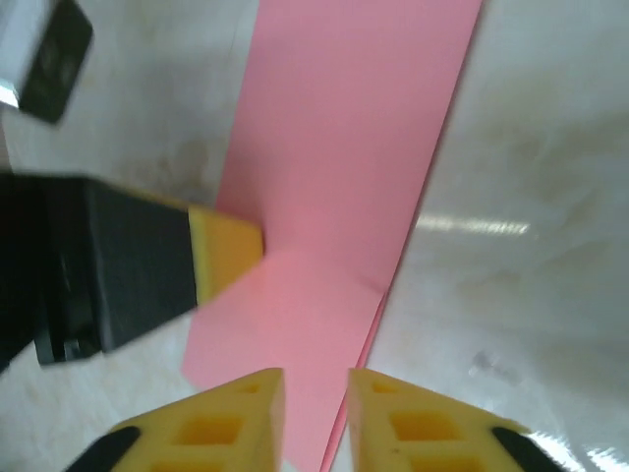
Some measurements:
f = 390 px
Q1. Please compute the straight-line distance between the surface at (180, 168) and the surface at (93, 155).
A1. 82 millimeters.

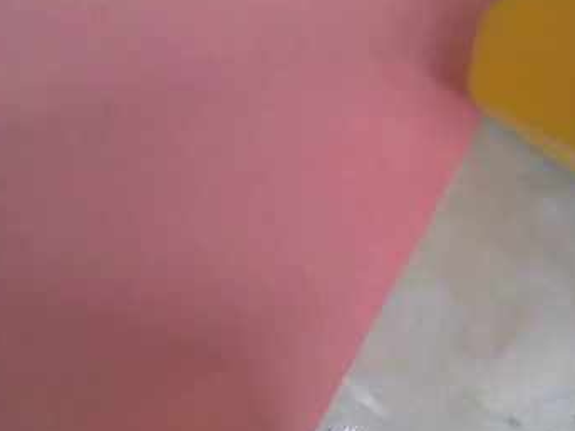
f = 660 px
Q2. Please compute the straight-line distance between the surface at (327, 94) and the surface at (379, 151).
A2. 14 millimeters.

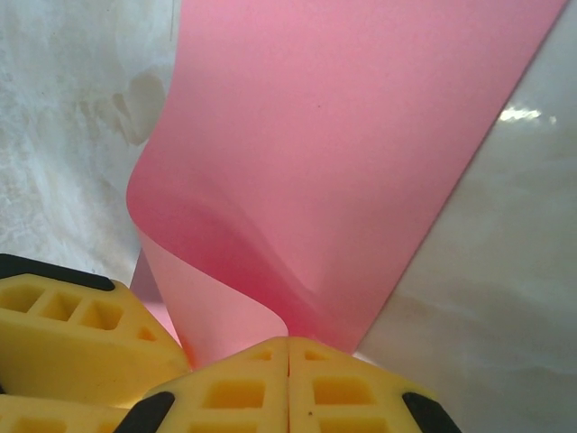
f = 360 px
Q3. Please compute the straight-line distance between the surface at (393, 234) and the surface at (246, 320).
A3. 60 millimeters.

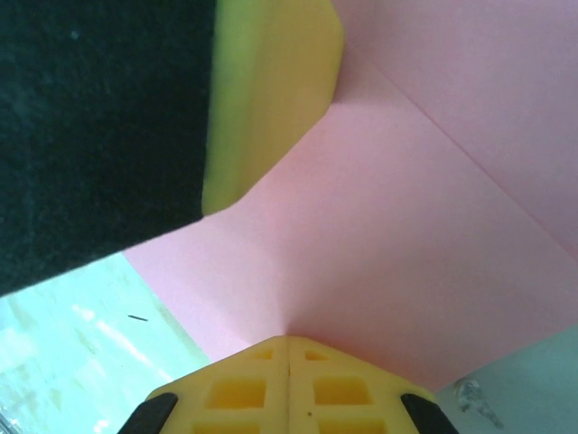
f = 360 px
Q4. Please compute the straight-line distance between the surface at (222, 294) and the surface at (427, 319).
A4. 56 millimeters.

